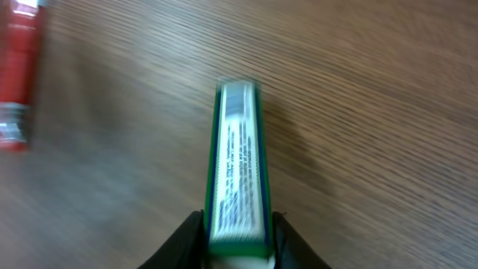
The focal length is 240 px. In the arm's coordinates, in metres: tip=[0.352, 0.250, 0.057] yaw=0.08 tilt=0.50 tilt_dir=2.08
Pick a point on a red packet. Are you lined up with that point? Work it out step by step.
Red packet: at (22, 22)
Where the gripper would land: (236, 222)
Gap right in the picture ~ -0.193 m
Gap up in the picture ~ 0.127 m
Picture right, in the arm's axes = (cos(yaw), sin(yaw)) = (cos(0.08), sin(0.08)) = (0.997, 0.080)
Picture up, in the arm's axes = (-sin(yaw), cos(yaw)) = (-0.080, 0.997)
Move = gap right * picture right + gap up * picture up = -0.193 * (0.997, 0.080) + 0.127 * (-0.080, 0.997) = (-0.203, 0.111) m
Target = tip + move = (0.352, 0.250) + (-0.203, 0.111) = (0.149, 0.361) m
Distance to move = sqrt((-0.203)**2 + 0.111**2) = 0.231 m
Lined up (within 0.02 m)? 0.231 >= 0.02, so no
